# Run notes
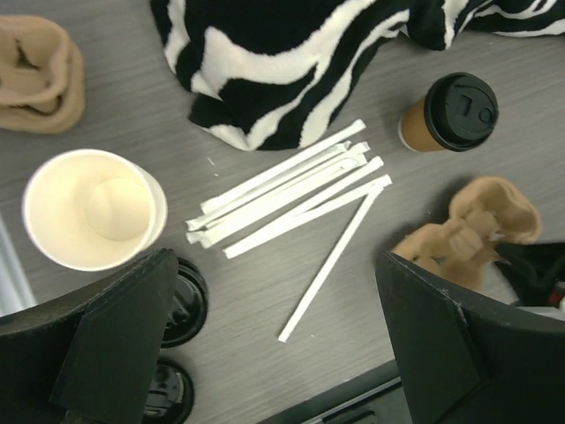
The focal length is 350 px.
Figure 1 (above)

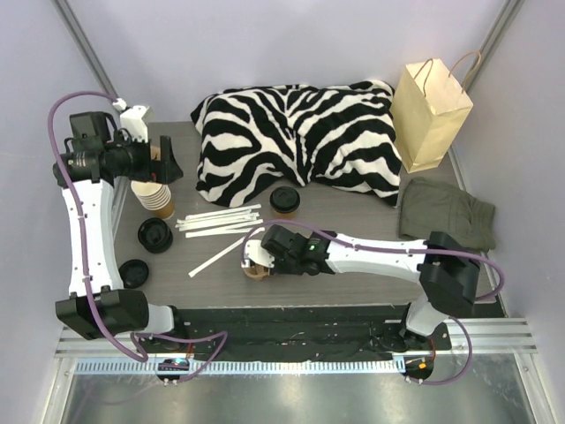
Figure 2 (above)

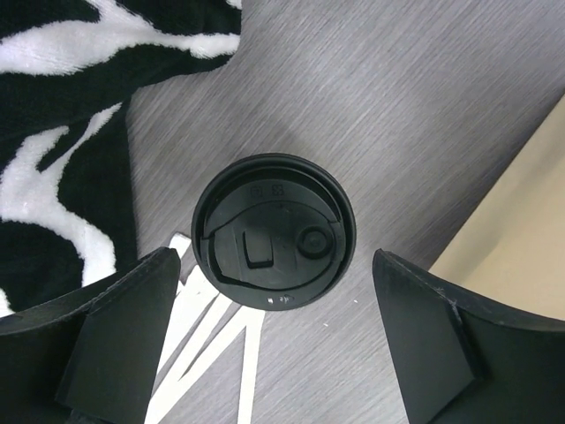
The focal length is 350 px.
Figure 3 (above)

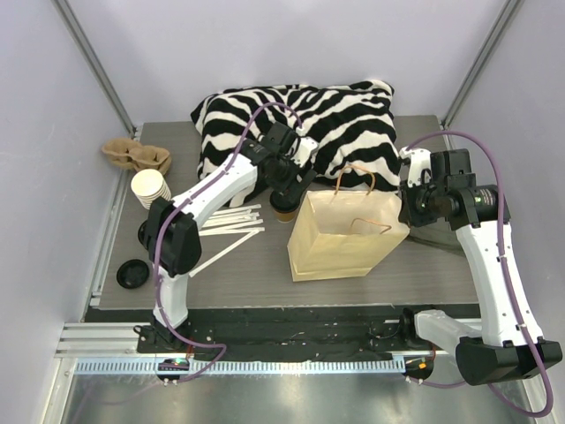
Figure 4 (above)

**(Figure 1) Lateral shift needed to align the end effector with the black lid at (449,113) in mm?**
right: 186

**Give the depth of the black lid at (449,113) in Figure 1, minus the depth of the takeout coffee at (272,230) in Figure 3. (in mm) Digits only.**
200

